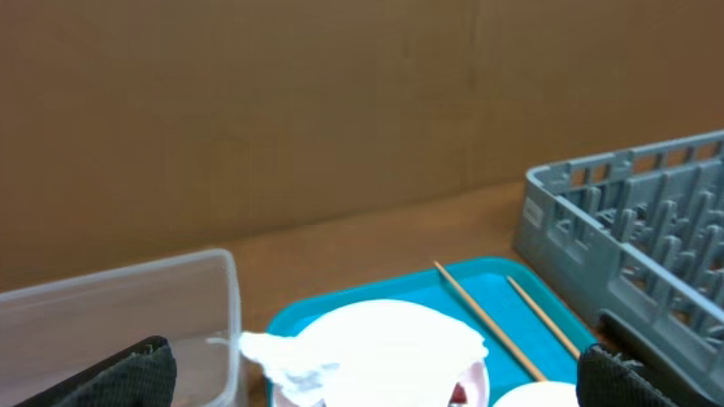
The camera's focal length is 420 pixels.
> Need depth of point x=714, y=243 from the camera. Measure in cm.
48.1
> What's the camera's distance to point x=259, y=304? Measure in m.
0.497
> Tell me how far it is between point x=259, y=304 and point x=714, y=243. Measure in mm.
544
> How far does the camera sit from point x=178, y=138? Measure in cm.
53.8
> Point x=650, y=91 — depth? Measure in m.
0.688
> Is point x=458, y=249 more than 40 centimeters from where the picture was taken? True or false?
true
